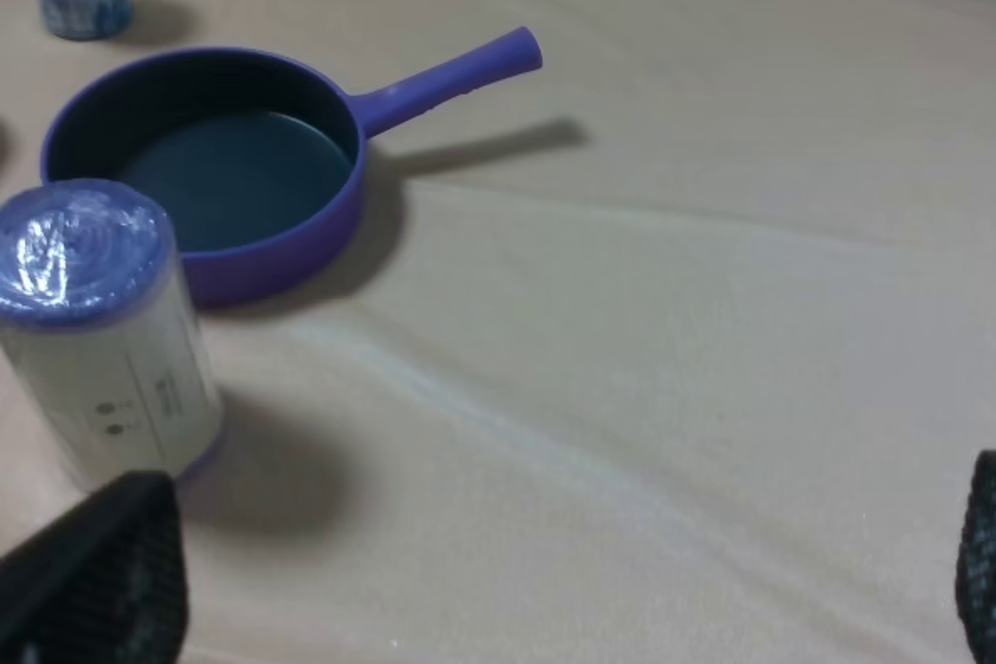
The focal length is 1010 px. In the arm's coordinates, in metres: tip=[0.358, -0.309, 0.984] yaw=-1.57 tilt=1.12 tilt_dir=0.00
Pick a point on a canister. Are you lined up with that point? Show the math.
Canister: pixel (104, 332)
Spot straight below the gripper: below the picture
Offset right in the picture ≈ -0.136 m
Offset up in the picture ≈ 0.141 m
Picture right, in the arm's axes = (cos(yaw), sin(yaw)) = (cos(-1.57), sin(-1.57)) = (0.001, -1.000)
Picture up, in the arm's axes = (-sin(yaw), cos(yaw)) = (1.000, 0.001)
Move = offset right × picture right + offset up × picture up = -0.136 × (0.001, -1.000) + 0.141 × (1.000, 0.001) = (0.141, 0.136) m
Target = tip + move = (0.358, -0.309) + (0.141, 0.136) = (0.499, -0.173) m
Distance to move = √(0.141² + 0.136²) = 0.196 m
Lined up (within 0.02 m)? 0.196 ≥ 0.02, so no
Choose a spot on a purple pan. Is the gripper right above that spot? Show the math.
Purple pan: pixel (202, 180)
Spot straight below the gripper: below the picture
Offset right in the picture ≈ -0.166 m
Offset up in the picture ≈ 0.311 m
Picture right, in the arm's axes = (cos(yaw), sin(yaw)) = (cos(-1.57), sin(-1.57)) = (0.001, -1.000)
Picture up, in the arm's axes = (-sin(yaw), cos(yaw)) = (1.000, 0.001)
Move = offset right × picture right + offset up × picture up = -0.166 × (0.001, -1.000) + 0.311 × (1.000, 0.001) = (0.311, 0.166) m
Target = tip + move = (0.358, -0.309) + (0.311, 0.166) = (0.669, -0.143) m
Distance to move = √(0.311² + 0.166²) = 0.353 m
Lined up (within 0.02 m)? 0.353 ≥ 0.02, so no
